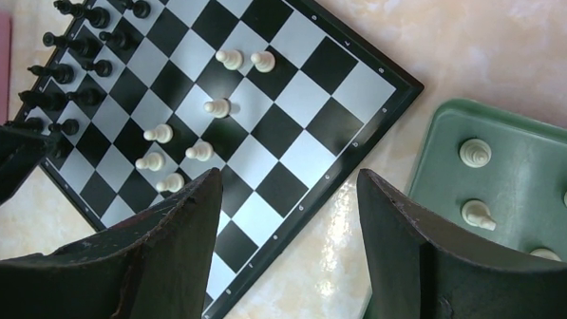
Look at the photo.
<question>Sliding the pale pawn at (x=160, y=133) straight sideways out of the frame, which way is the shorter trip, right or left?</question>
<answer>left</answer>
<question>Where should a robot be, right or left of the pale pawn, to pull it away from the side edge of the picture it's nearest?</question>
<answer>right</answer>
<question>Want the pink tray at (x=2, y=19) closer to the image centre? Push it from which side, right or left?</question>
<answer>left</answer>
